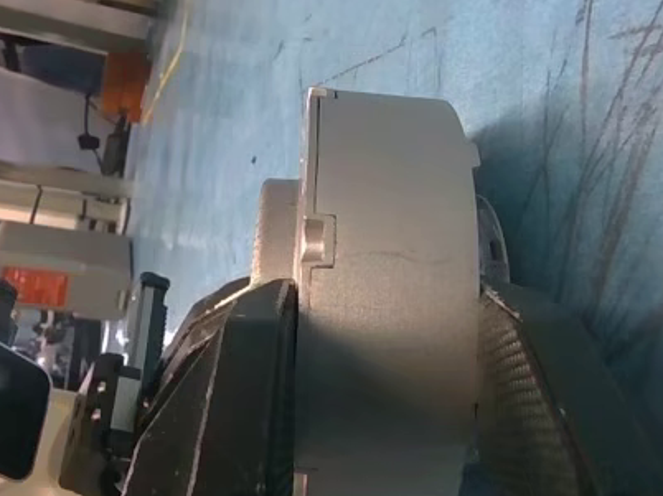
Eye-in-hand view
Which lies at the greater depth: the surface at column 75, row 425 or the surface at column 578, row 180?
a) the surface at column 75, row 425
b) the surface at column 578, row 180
a) the surface at column 75, row 425
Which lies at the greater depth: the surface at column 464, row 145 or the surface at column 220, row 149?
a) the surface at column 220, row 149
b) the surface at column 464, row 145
a) the surface at column 220, row 149
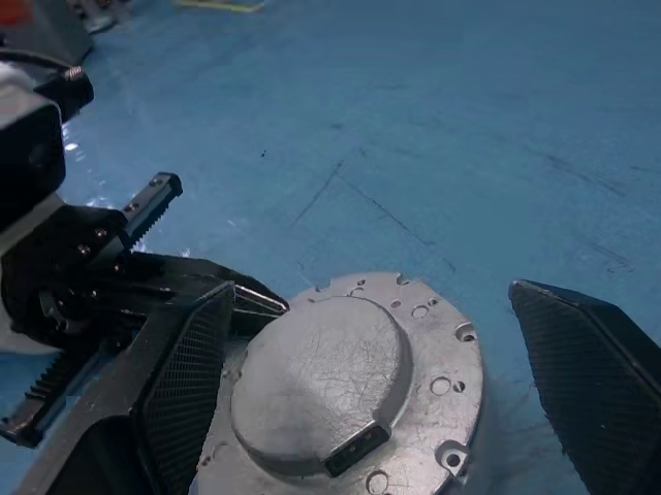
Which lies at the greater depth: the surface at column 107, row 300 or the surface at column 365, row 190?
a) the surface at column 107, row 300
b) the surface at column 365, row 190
b) the surface at column 365, row 190
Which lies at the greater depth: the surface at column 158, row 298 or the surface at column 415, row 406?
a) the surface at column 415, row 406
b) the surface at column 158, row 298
b) the surface at column 158, row 298
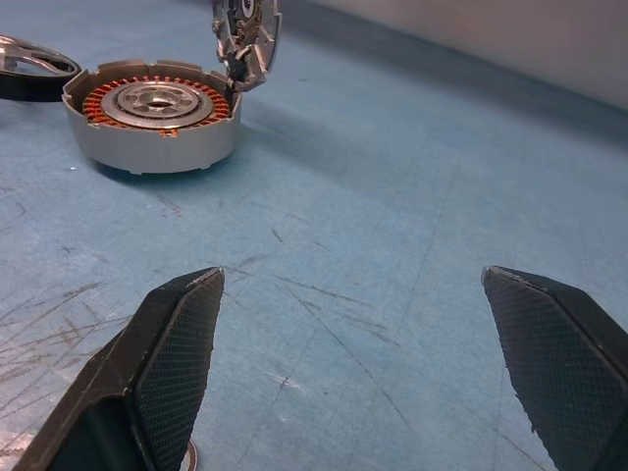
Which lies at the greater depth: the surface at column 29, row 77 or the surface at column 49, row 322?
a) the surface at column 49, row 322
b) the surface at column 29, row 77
b) the surface at column 29, row 77
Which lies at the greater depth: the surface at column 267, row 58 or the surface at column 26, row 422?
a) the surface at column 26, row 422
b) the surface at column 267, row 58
b) the surface at column 267, row 58
